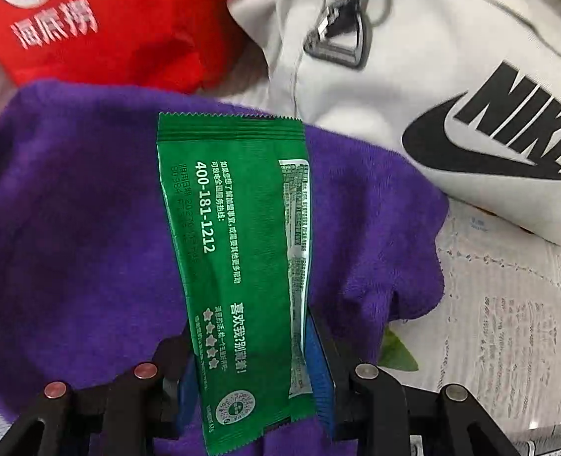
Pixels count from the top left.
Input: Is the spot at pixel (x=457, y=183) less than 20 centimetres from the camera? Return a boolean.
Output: true
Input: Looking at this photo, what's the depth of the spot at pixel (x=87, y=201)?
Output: 17.1 centimetres
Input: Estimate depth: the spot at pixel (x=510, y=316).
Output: 15.2 centimetres
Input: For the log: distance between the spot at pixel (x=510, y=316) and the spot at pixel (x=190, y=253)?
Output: 19.7 centimetres
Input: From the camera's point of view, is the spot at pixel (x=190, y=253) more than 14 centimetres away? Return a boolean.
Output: false
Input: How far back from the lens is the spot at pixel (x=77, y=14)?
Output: 13.1 centimetres
